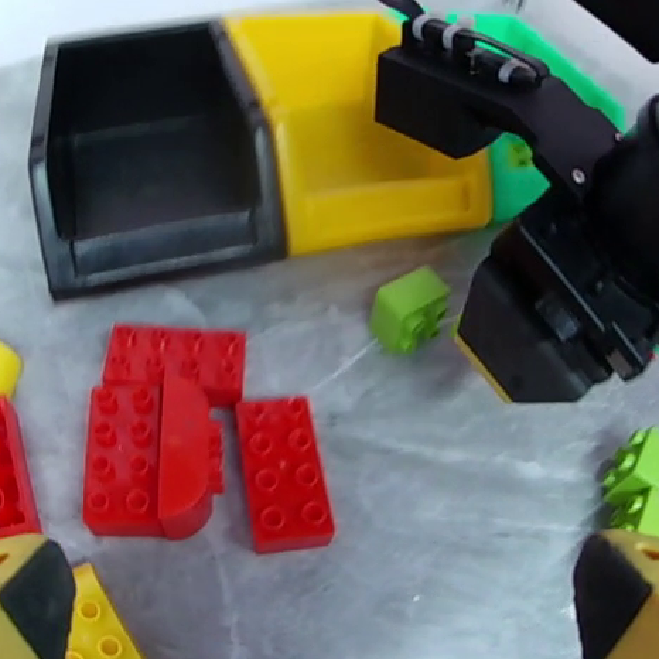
If the green brick @ (652, 515) were pushed to the left in the image, would it end up nearer the photo's centre? Answer: yes
If the image were flipped only top to bottom, which side of the green lego @ (407, 308) would the green brick @ (652, 515) be on, right or left? Answer: right
